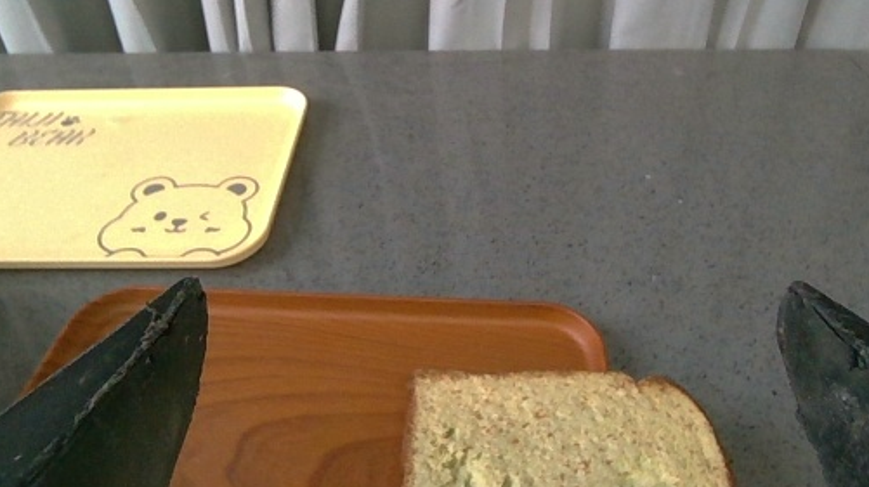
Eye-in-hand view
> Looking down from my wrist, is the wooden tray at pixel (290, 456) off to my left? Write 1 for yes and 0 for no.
1
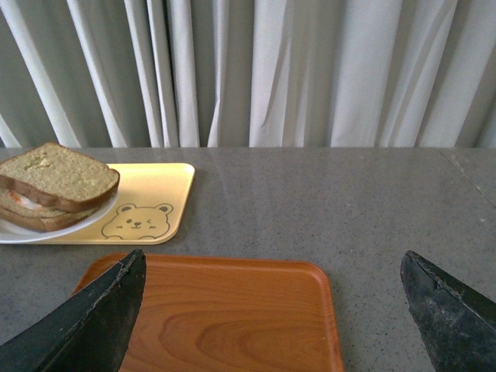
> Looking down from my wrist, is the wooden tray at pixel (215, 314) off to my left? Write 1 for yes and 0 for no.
1
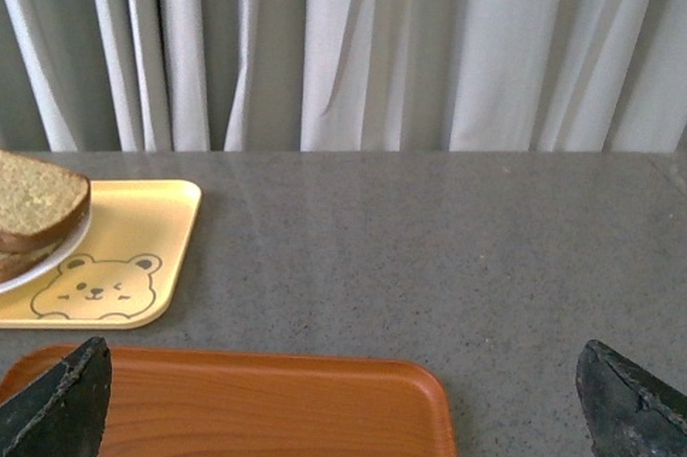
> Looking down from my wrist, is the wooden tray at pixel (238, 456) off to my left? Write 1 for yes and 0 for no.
1
